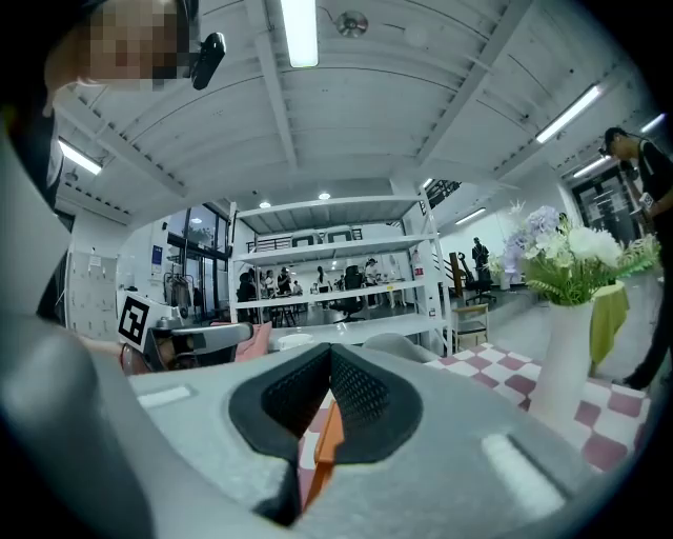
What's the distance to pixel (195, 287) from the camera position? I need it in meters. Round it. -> ~4.2 m
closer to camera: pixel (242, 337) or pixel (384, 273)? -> pixel (242, 337)
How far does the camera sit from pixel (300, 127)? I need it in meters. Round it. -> ~1.5 m
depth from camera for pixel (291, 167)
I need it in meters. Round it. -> ~2.0 m
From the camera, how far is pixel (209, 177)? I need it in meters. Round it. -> ~1.9 m
